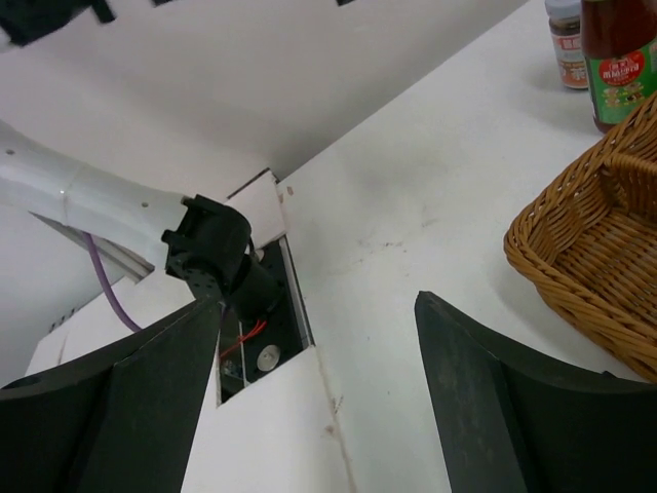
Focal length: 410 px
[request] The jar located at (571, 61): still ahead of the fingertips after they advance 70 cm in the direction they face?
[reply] No
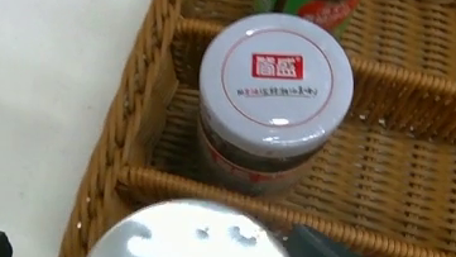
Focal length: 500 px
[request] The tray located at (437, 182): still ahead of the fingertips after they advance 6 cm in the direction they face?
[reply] Yes
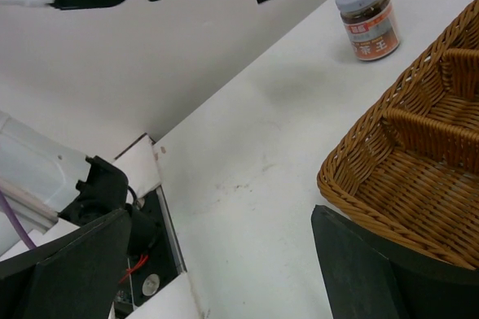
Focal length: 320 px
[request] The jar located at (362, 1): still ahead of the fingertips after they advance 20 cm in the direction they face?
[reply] Yes
